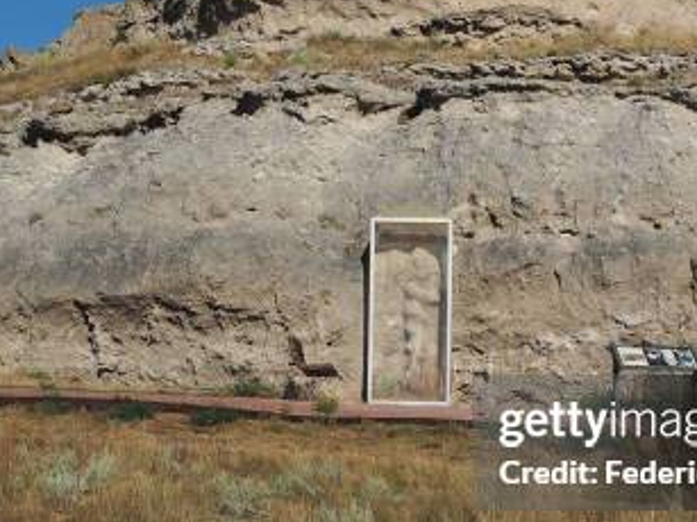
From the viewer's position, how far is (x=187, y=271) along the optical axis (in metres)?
20.2

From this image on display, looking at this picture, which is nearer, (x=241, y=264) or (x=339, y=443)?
(x=339, y=443)

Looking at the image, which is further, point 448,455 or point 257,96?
point 257,96

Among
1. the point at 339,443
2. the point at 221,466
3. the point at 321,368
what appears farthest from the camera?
the point at 321,368

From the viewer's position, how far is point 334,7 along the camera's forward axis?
27532mm

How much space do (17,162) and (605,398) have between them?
14.7 metres

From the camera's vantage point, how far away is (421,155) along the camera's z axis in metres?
21.8

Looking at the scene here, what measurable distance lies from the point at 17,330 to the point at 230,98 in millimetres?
6865

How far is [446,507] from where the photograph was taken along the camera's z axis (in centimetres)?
963

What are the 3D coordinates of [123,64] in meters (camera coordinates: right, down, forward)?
(-5.86, -5.12, 28.16)

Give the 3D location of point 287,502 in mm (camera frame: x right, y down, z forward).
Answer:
(-561, 2213, 9851)

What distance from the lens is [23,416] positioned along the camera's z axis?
1390 centimetres

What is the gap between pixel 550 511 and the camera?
31.9 ft

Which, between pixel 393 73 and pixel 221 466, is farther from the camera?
pixel 393 73

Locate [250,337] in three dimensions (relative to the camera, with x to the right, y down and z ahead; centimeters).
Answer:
(-180, 140, 1982)

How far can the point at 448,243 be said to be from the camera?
774 inches

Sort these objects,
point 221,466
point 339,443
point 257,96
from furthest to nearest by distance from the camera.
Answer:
point 257,96 > point 339,443 > point 221,466

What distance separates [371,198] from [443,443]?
8328mm

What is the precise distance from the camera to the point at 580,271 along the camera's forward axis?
19457 millimetres

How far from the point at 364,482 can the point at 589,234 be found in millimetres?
10722

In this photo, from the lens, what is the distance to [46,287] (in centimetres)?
2099

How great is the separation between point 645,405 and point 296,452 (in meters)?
4.34

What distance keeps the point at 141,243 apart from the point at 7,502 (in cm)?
1210
